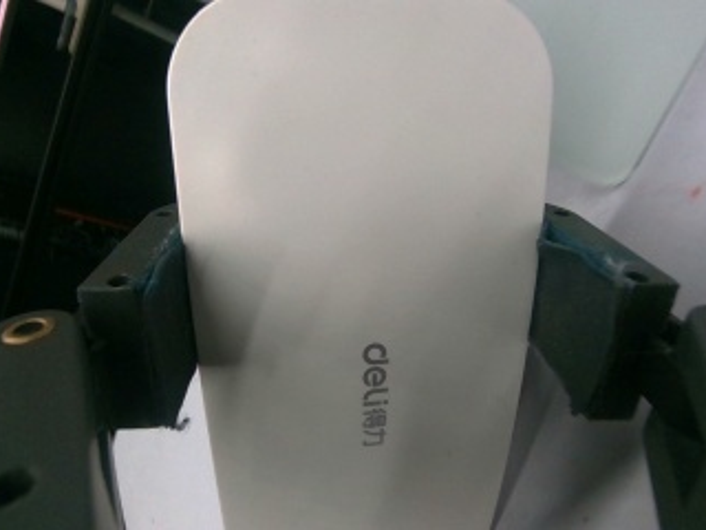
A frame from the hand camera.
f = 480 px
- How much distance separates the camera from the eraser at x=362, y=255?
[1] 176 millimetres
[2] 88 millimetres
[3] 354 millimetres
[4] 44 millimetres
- [2]
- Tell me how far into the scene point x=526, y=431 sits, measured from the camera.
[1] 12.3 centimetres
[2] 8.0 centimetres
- [1]
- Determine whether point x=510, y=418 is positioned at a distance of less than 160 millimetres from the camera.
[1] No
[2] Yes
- [2]
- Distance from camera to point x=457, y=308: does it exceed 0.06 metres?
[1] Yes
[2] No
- [1]
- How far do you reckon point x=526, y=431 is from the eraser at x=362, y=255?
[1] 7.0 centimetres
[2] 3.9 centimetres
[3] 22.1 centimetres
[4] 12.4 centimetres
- [1]
